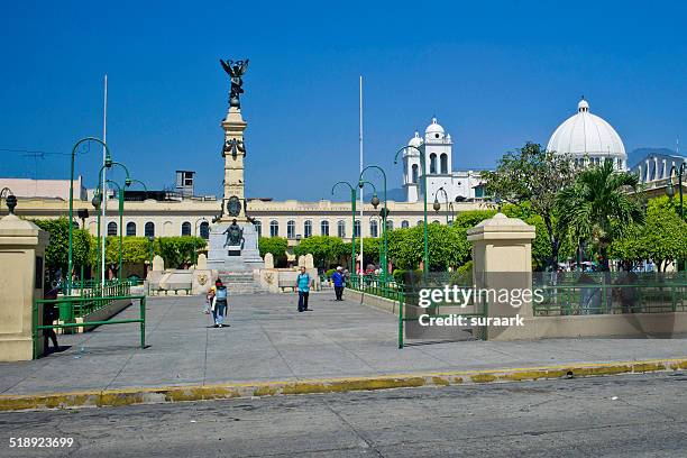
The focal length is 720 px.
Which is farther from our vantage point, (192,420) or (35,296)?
(35,296)

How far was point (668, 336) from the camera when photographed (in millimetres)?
16250

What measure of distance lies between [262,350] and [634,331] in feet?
27.2

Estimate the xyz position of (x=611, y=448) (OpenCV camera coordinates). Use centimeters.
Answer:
(264, 217, 712)

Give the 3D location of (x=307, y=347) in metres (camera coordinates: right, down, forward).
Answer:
(-0.77, 2.51, 15.25)

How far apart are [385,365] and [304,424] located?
13.4ft

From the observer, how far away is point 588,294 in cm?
1584

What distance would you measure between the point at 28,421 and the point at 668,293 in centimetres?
1366

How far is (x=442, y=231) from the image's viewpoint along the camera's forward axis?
6153 centimetres

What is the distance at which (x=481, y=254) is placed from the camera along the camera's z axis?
16.0 meters

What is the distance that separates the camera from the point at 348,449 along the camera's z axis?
23.9 ft

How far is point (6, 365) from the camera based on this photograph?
42.9ft

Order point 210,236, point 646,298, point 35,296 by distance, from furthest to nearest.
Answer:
point 210,236 > point 646,298 > point 35,296

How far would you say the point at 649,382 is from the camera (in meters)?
11.2

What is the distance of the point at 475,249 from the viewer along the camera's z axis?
54.0 ft

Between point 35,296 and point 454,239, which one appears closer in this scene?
point 35,296

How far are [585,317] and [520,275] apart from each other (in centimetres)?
184

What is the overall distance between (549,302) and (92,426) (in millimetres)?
10326

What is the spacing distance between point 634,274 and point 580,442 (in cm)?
1007

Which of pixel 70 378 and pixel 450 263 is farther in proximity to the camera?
pixel 450 263

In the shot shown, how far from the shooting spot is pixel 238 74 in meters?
56.9

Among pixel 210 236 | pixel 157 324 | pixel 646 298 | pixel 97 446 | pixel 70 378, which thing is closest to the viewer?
pixel 97 446

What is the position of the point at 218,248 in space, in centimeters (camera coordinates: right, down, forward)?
(-912, 143, 5253)
